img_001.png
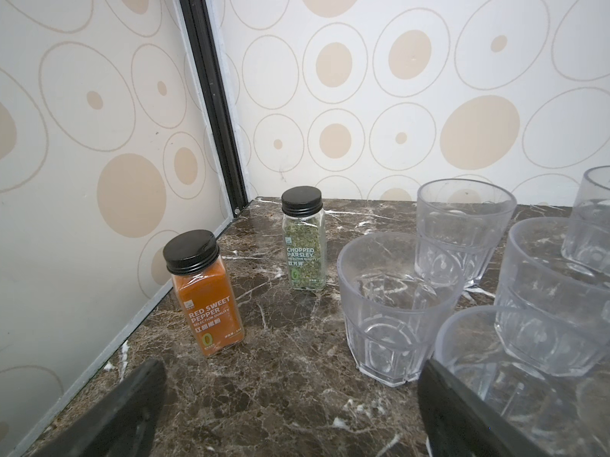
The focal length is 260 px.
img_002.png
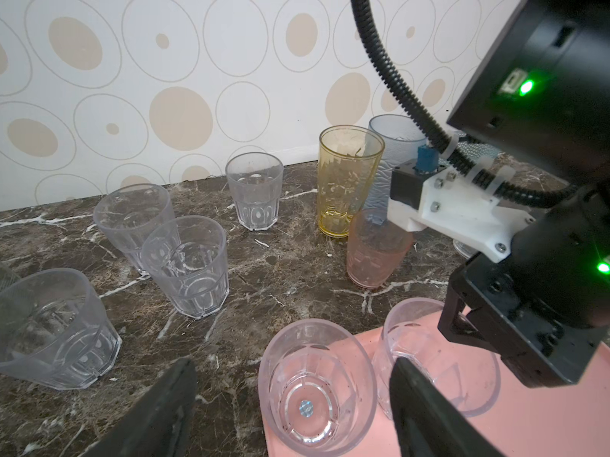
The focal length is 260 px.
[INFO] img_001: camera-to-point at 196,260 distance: 19 cm
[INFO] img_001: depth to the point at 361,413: 19 cm
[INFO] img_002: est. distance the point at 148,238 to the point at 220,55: 32 cm
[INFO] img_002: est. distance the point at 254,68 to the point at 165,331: 41 cm
